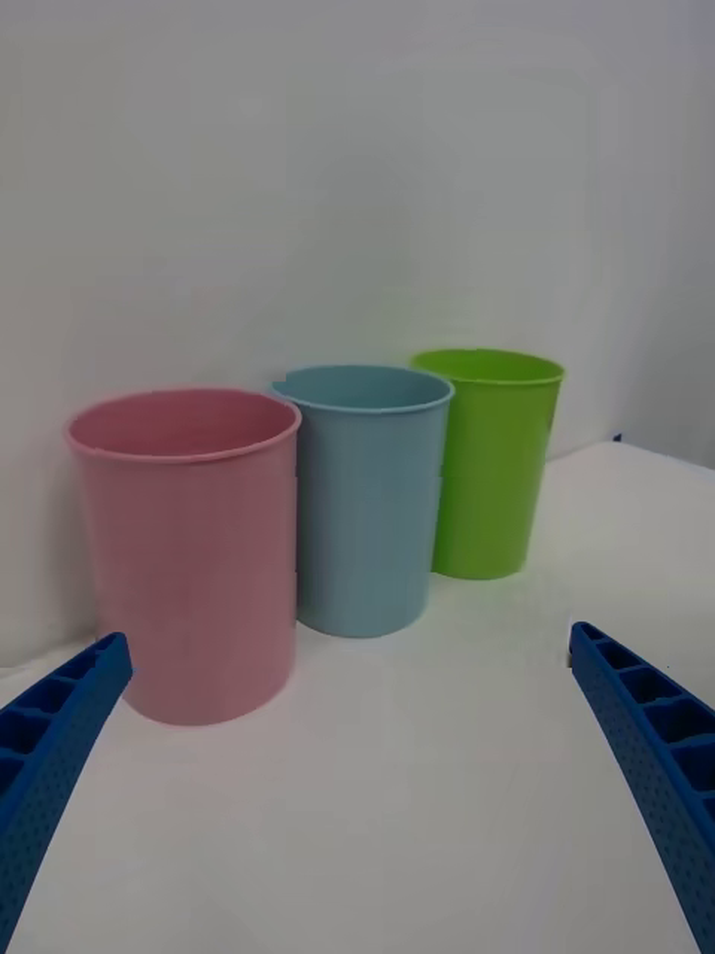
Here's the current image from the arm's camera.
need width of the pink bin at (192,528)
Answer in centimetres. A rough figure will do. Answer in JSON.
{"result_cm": 14}
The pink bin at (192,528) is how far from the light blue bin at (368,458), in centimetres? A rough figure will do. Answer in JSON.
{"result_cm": 16}
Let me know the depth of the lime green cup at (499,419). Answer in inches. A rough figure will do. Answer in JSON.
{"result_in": 22}
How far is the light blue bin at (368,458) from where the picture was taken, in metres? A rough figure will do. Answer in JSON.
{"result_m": 0.47}
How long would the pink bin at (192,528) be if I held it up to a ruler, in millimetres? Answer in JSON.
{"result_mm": 267}
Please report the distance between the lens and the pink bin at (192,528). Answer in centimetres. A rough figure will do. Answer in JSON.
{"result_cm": 38}
